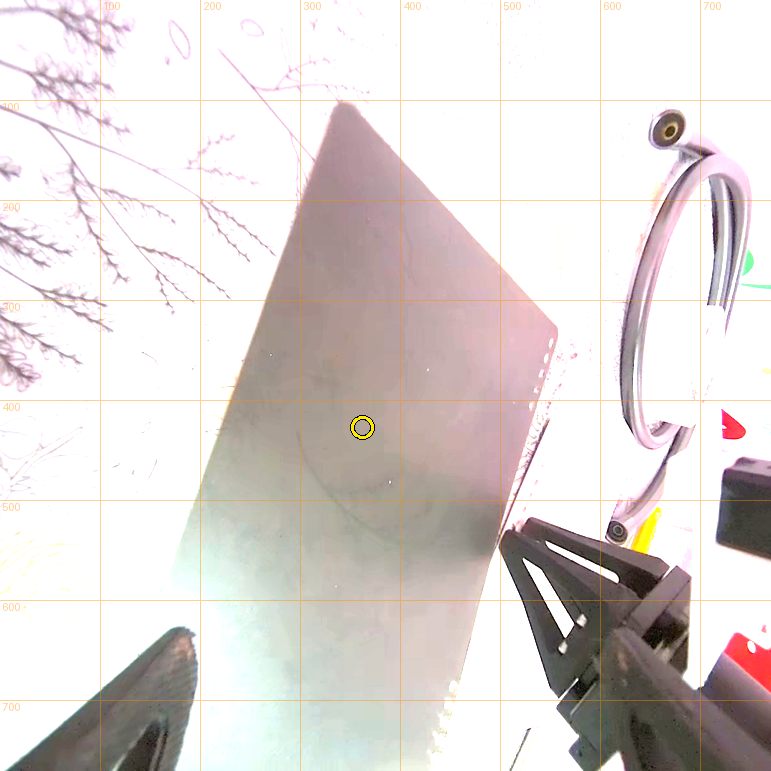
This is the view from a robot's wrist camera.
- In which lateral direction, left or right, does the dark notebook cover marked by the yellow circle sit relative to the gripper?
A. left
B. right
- A
